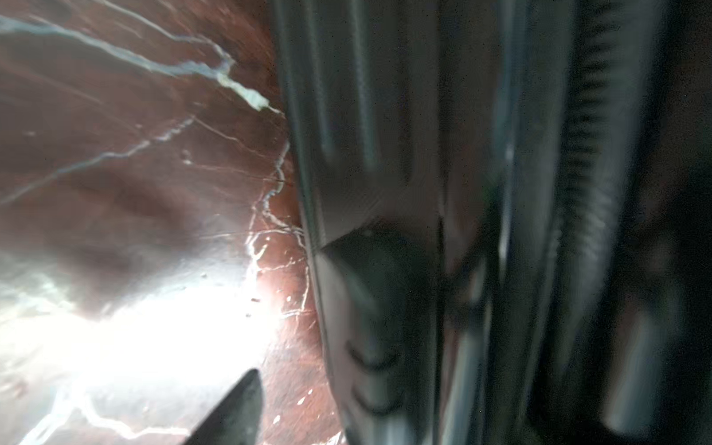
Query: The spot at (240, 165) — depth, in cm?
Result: I'd say 12.6 centimetres.
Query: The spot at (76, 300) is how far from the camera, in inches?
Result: Roughly 4.2 inches from the viewpoint.
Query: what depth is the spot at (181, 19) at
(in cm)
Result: Its depth is about 10.2 centimetres.
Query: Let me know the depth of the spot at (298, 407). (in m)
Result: That's 0.181 metres.
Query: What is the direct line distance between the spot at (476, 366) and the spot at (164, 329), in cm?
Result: Straight line: 12.0 centimetres.
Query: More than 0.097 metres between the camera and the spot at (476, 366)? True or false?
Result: False
